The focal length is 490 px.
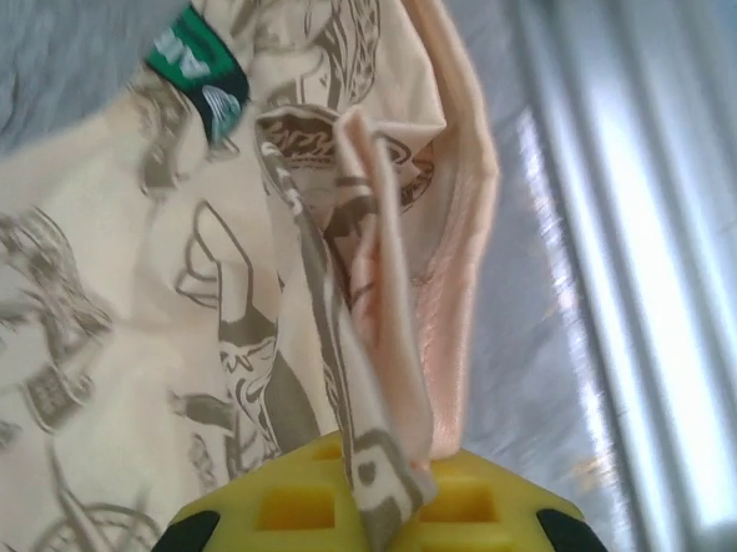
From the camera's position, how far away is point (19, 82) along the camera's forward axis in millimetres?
270

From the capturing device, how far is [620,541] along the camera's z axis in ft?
0.645

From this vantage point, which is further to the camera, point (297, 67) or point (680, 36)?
point (680, 36)

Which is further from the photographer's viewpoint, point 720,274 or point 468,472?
point 720,274

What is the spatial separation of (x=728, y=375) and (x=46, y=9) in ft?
1.290

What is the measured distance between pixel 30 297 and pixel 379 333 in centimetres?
22.0

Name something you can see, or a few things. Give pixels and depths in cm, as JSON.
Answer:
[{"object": "neck label", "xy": [200, 65], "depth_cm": 18.9}]

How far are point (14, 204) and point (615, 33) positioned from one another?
0.996 feet

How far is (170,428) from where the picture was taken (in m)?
0.214

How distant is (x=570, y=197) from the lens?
0.221 meters

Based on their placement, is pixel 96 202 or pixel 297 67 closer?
pixel 297 67

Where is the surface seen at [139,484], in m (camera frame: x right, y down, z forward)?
(-0.099, 0.090, 0.209)

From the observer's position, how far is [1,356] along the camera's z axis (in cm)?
22.2

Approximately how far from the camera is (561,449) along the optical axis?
0.672ft

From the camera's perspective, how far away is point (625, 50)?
0.755 feet

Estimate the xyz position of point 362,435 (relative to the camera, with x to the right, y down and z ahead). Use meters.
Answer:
(-0.001, 0.021, 0.064)

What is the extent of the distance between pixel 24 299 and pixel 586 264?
0.258 metres

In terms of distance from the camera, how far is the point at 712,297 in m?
0.207
